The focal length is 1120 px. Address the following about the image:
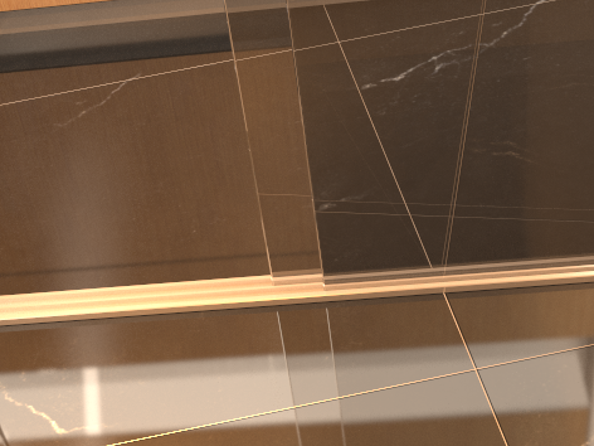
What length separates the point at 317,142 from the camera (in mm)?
2139

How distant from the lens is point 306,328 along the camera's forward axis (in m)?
2.33

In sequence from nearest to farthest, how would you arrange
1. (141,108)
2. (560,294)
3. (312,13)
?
1. (312,13)
2. (560,294)
3. (141,108)

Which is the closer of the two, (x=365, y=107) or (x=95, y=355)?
(x=365, y=107)

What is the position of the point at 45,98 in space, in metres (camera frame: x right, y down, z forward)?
(-0.71, -0.35, 3.15)

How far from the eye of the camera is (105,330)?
7.85ft

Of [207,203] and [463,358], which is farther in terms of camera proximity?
[207,203]

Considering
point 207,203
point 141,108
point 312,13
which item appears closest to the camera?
point 312,13

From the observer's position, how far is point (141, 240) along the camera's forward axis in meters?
2.62

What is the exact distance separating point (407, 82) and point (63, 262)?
98 centimetres

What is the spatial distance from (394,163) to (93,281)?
780 mm

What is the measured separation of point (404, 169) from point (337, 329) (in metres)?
0.37

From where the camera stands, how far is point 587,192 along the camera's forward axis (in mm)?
2206

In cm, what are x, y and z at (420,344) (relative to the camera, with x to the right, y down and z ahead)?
(25, 25, 225)

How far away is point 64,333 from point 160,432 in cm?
38

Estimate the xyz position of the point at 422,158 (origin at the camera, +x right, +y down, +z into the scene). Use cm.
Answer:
(24, -12, 216)

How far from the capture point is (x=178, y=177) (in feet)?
9.17

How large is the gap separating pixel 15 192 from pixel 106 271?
436 millimetres

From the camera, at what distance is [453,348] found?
224 centimetres

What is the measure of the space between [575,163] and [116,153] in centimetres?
125

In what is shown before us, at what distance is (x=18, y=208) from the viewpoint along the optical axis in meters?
2.77

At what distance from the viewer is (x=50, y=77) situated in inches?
128
